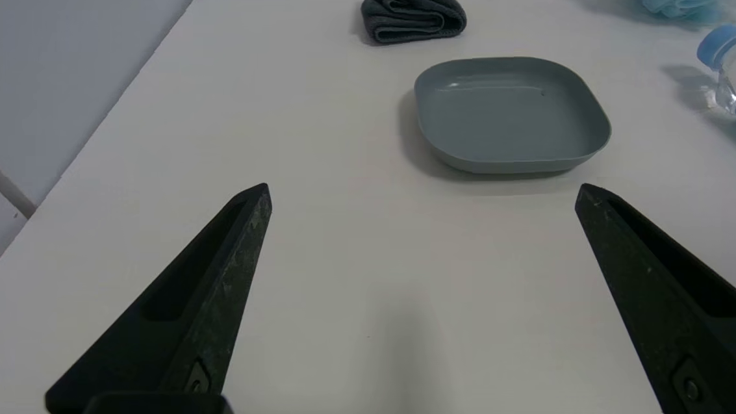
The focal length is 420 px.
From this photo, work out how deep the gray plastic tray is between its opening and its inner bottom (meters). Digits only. 0.018
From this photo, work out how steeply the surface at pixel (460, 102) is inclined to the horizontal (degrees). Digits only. 2
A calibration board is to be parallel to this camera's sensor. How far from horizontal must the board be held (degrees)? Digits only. 43
